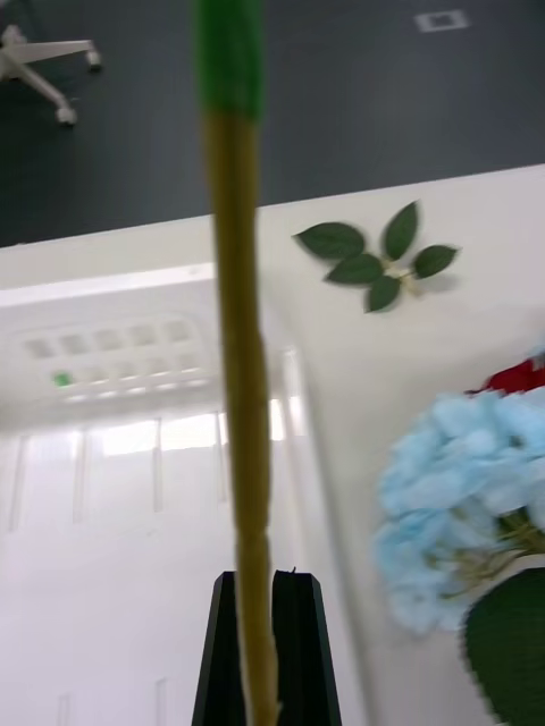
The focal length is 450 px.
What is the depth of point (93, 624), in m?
0.297
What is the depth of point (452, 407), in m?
0.270
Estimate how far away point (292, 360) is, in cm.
34.8
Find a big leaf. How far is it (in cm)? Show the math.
Location: (326, 241)
Edge pixels: (300, 241), (363, 241)
Apparent span = 363 − 300 = 63 px
Physical span ≈ 6.4 cm
Depth = focal length × physical span / apparent span = 450 × 6.4 / 63 = 45.7 cm
